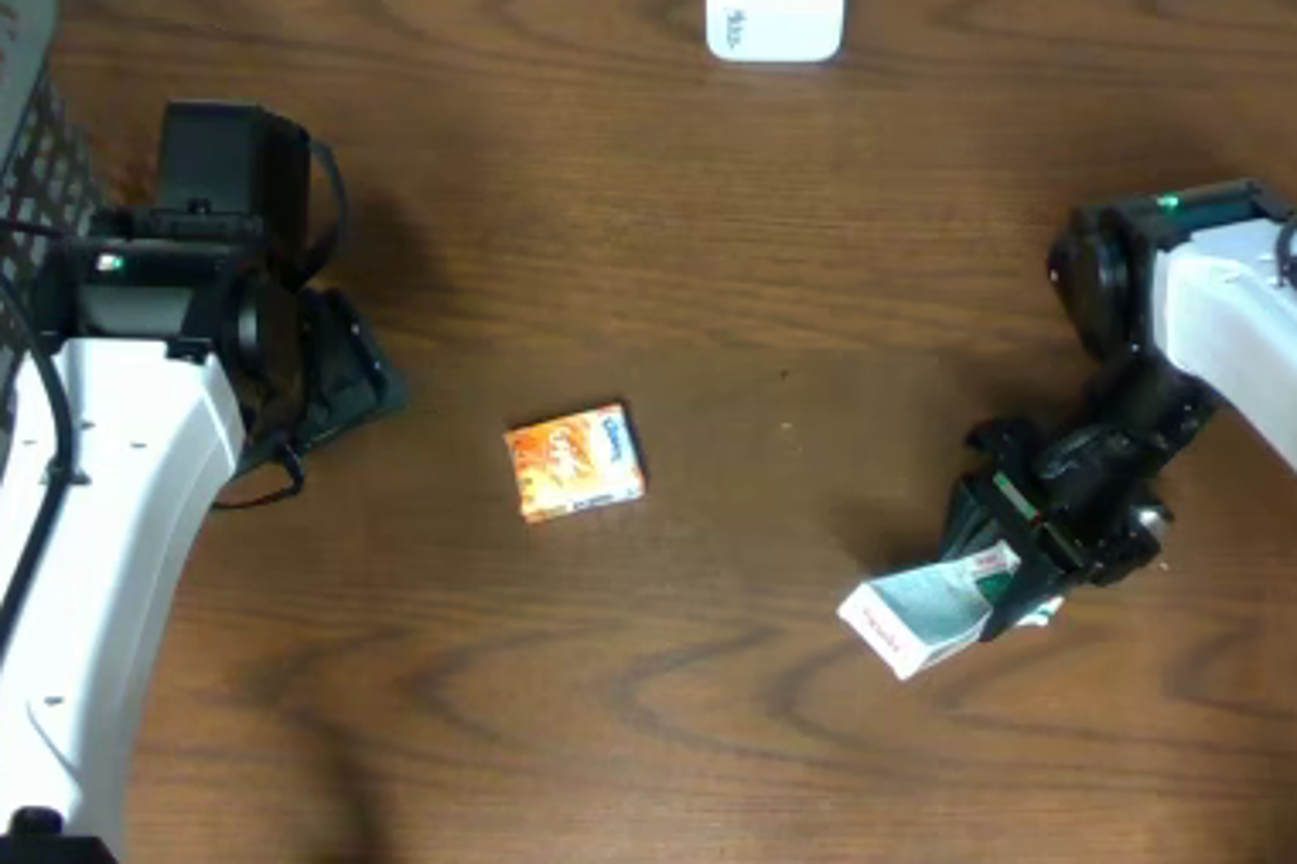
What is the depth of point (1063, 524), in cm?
77.4
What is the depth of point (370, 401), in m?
0.733
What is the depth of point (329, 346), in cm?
73.3
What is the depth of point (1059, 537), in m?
0.772
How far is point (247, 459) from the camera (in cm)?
72.0
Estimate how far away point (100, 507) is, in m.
0.487
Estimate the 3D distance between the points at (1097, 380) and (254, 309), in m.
0.407
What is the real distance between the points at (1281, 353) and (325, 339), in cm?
42.3
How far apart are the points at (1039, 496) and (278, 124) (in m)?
0.402
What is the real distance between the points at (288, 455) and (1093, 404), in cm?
38.7
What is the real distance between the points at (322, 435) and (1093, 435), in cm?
36.8
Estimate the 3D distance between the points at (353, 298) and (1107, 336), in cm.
36.1
